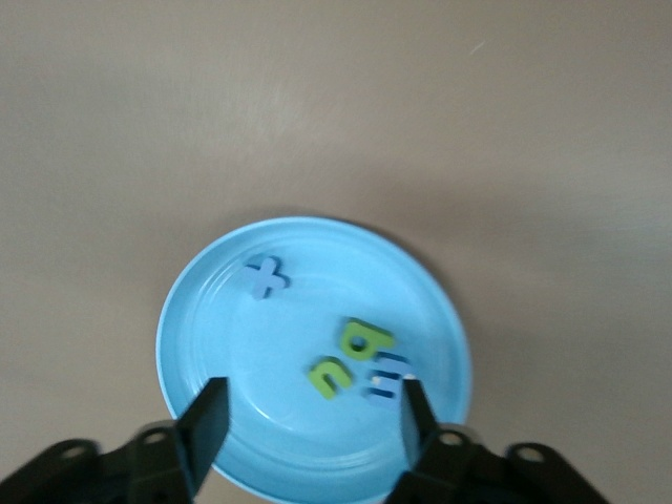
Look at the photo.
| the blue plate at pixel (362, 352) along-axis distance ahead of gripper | 3.8 inches |
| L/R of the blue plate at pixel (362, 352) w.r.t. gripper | right |
